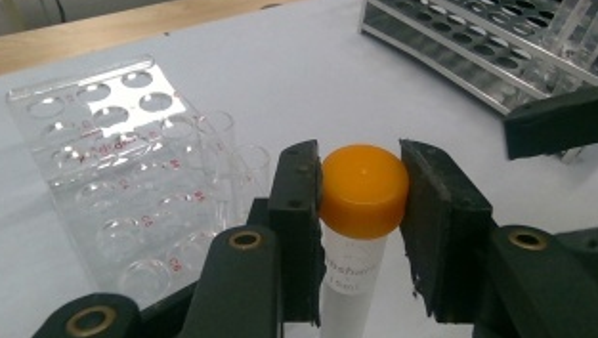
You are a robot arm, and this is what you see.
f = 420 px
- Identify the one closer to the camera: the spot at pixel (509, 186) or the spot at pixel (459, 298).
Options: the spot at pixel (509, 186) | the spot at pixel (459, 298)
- the spot at pixel (459, 298)
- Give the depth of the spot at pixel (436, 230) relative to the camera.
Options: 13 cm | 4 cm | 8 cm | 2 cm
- 8 cm
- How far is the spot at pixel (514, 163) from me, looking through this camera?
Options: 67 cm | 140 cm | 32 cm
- 32 cm
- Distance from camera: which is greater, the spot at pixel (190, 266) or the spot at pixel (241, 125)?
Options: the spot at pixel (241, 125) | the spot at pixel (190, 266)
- the spot at pixel (241, 125)
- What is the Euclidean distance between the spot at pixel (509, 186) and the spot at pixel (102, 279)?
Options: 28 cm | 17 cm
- 28 cm
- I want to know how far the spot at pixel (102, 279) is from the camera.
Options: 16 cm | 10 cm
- 16 cm
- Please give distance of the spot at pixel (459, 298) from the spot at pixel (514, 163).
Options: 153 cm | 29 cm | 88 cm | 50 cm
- 29 cm
